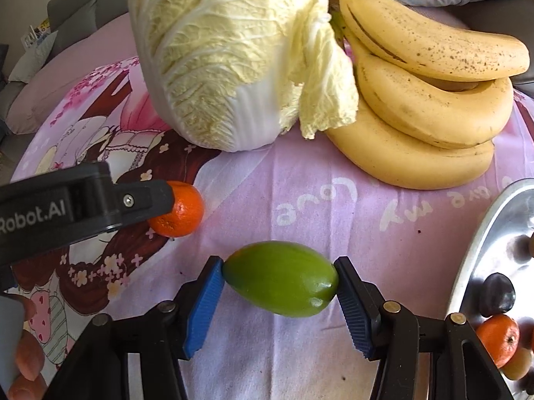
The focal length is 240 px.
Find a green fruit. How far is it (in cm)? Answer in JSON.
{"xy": [285, 278], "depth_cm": 9.7}
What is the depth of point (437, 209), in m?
0.140
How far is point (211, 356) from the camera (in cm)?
11.8
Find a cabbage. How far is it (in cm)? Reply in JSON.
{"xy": [240, 53], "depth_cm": 8.1}
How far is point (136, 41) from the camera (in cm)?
8.4
